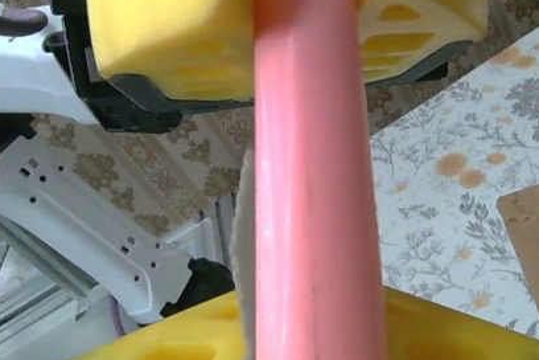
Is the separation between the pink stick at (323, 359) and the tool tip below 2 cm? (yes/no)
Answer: No.
